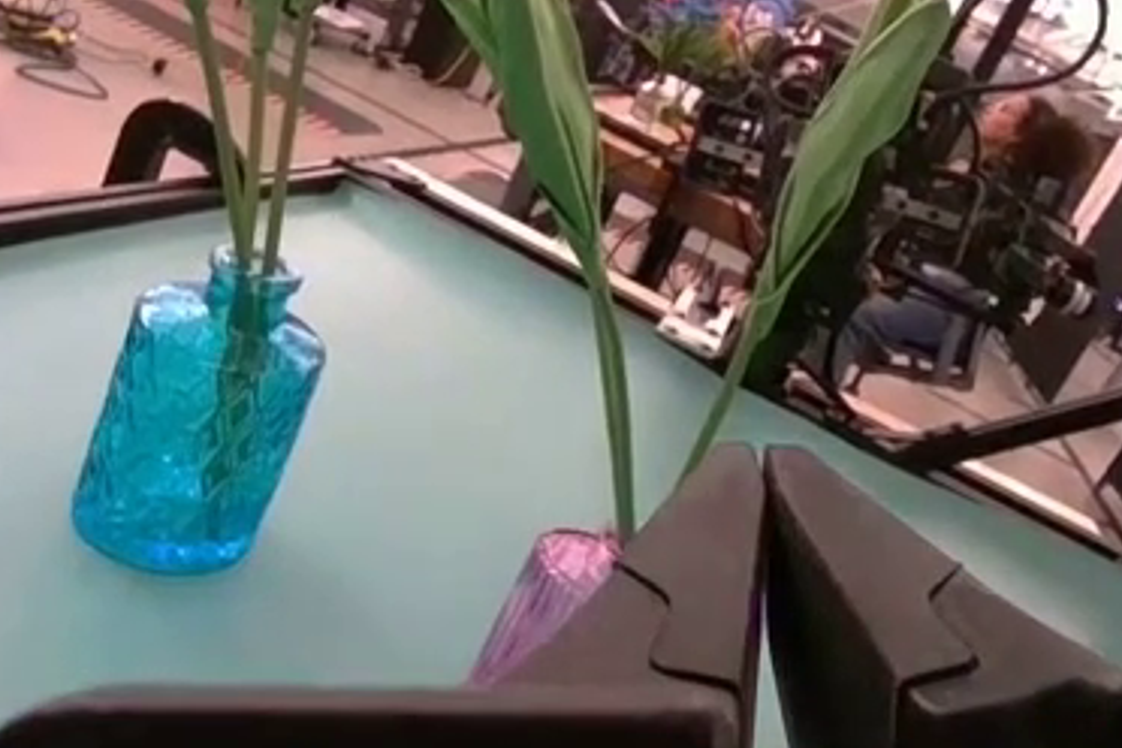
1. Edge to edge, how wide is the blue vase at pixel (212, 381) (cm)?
6
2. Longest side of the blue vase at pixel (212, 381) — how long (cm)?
11
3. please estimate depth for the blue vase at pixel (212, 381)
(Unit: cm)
33
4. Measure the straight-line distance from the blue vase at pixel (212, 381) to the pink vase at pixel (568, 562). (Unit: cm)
13
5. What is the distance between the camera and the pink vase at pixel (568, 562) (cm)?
33
